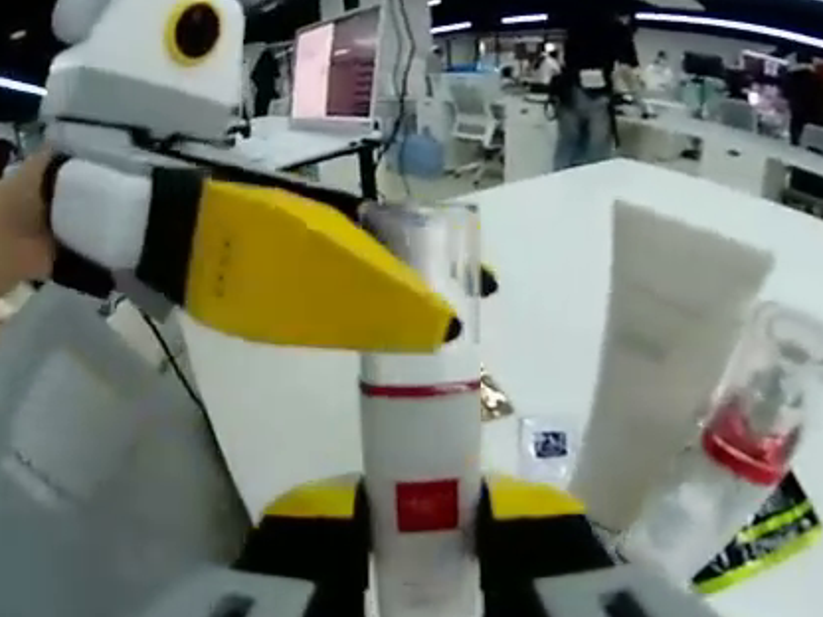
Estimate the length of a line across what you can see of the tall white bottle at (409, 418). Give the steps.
Real size ≈ 2.6 cm
Edges: (363, 418), (479, 418)
Size in pixels = 479 - 363 = 116 px
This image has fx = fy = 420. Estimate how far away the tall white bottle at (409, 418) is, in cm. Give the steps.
Depth = focal length × real size / size in pixels = 420 × 2.6 / 116 = 9.4 cm
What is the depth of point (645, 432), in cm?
13.9
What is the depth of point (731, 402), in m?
0.112
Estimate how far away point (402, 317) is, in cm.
7.3
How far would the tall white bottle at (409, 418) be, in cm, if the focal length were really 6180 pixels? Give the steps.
Depth = focal length × real size / size in pixels = 6180 × 2.6 / 116 = 138.5 cm
